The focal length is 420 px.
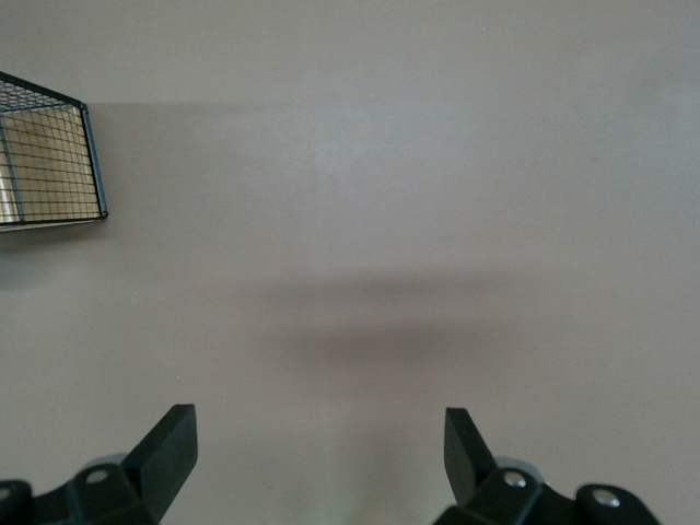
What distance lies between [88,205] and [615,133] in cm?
70.8

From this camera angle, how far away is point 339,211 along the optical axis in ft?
1.892

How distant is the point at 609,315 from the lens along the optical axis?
1.918ft

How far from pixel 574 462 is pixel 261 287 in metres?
0.525

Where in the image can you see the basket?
(49,164)

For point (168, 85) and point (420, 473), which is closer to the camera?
point (168, 85)

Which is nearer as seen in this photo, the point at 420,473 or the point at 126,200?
the point at 126,200

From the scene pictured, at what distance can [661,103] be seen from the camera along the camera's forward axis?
541mm

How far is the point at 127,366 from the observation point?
0.622 m

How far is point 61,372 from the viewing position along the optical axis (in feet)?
2.058

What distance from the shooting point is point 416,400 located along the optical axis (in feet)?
2.011

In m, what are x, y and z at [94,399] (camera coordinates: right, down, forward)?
(-0.389, 0.204, 0.632)

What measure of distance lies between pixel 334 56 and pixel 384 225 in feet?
0.754

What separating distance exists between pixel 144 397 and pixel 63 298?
187 mm

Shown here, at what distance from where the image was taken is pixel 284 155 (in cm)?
56.8

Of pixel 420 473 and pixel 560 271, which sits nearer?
pixel 560 271

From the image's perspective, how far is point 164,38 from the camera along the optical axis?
21.69 inches

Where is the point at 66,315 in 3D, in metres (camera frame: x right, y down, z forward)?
(-0.419, 0.075, 0.614)
